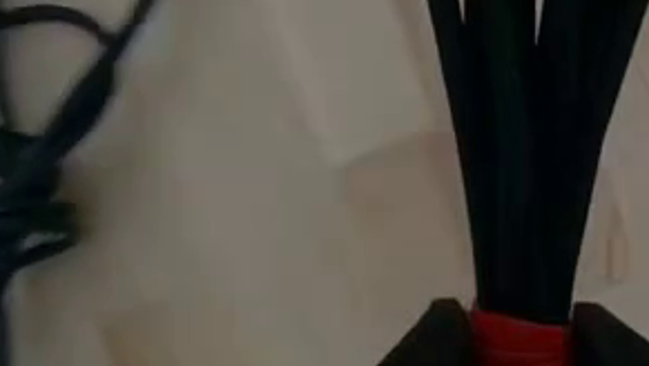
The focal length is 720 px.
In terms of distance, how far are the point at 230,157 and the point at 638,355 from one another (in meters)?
0.196

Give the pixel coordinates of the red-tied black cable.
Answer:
(520, 76)

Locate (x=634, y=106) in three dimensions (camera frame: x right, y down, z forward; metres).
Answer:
(0.116, -0.029, 0.256)

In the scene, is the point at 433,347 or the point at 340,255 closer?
the point at 433,347

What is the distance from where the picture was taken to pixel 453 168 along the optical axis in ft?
0.847

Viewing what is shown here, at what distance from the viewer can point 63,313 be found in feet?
0.856

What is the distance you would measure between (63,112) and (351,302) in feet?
0.367

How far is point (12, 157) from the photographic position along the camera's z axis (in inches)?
9.86

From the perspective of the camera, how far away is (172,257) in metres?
0.260

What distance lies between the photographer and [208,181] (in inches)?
10.29

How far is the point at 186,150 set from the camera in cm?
26.3

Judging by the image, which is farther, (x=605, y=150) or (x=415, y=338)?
(x=605, y=150)

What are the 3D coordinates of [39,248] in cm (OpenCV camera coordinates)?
(-9.1, 2.2, 25.4)

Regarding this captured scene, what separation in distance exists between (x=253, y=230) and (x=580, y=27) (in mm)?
183

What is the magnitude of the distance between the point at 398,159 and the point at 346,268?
0.043 m

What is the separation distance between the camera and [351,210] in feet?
0.849

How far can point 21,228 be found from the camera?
0.244m
